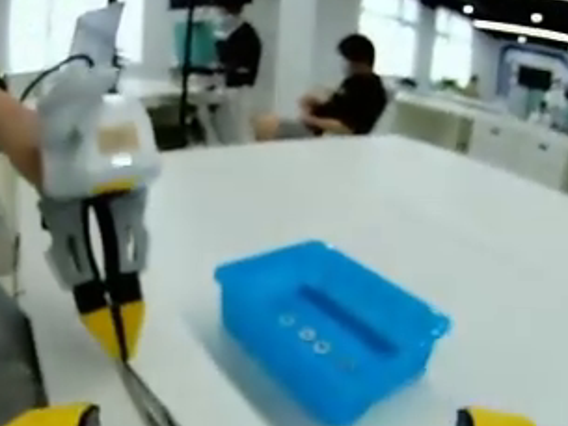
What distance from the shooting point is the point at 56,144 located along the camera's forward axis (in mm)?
203

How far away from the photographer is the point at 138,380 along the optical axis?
0.876 feet

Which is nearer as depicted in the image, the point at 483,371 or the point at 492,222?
the point at 483,371

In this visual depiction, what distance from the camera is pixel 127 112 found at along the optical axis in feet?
0.739

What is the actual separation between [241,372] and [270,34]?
15.642 feet

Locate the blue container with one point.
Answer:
(390, 346)

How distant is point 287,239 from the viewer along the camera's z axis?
0.521m

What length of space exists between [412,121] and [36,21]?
3.863 m

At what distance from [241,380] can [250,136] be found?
237.7 cm

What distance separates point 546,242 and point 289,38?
394.3 centimetres

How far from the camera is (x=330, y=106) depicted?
2.253 m

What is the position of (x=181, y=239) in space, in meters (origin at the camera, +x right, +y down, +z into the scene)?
(-0.131, 0.034, 0.495)

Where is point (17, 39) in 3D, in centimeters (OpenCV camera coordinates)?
(-268.5, -178.0, 306.0)

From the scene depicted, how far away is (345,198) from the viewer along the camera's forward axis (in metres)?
0.685

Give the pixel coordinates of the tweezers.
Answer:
(159, 423)

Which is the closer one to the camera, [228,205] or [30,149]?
[30,149]

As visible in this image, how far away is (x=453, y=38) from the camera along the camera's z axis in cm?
574.2

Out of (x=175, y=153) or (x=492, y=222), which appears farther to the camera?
(x=175, y=153)

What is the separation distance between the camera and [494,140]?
247.9 centimetres
